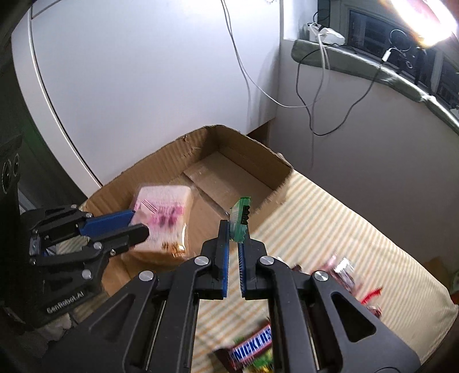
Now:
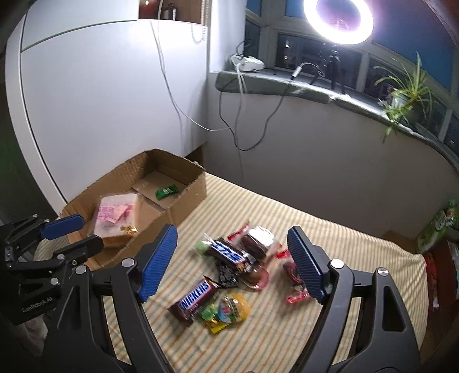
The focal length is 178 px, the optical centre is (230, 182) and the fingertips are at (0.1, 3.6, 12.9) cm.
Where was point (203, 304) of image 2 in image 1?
[260, 355]
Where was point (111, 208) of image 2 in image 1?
[152, 206]
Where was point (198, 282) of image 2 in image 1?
[260, 325]
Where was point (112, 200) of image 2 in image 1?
[154, 194]
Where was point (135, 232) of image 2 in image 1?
[183, 252]
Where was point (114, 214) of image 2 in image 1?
[155, 216]
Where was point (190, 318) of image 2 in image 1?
[241, 369]
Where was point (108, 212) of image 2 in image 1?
[147, 211]
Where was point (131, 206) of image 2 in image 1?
[181, 208]
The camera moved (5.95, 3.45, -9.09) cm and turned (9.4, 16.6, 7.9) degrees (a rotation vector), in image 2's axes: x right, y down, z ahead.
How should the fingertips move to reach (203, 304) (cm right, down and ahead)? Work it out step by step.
Match in image 1: (260, 355)
Lens distortion: too large to triangulate
Estimated depth ≈ 18.0 cm
Right of the camera ≈ -3.3 cm
Down from the camera ≈ 15.2 cm
Offset = (right, down, depth) - fingertips = (-3.3, 15.2, 18.0) - (0.1, 3.6, 12.9) = (-3.4, 11.6, 5.1) cm
If I closed now, would that point be between the fingertips? no
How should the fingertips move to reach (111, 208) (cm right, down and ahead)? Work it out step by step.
Match in image 1: (152, 206)
Lens distortion: significant, but it mostly cancels in the depth
Without the rotation = (152, 206) rotated by (-9.4, -16.6, -7.9) degrees = (81, 263)
Parallax in y = 263 - 208 = 55 px
Pixels from centre = 263 - 182 = 81 px
Depth = (focal length * move down - pixels from centre * move ahead) / parallax = (178 * 3.45 - 81 * (-9.09)) / 55 = (614.1 - (-736.29)) / 55 = 1350.39 / 55 = 24.6 cm
Right of the camera ≈ -20.0 cm
Down from the camera ≈ 4.4 cm
Offset = (right, down, depth) - fingertips = (-20.0, 4.4, 24.6) - (0.1, 3.6, 12.9) = (-20.1, 0.8, 11.7) cm
If I closed now, would that point be between the fingertips? no
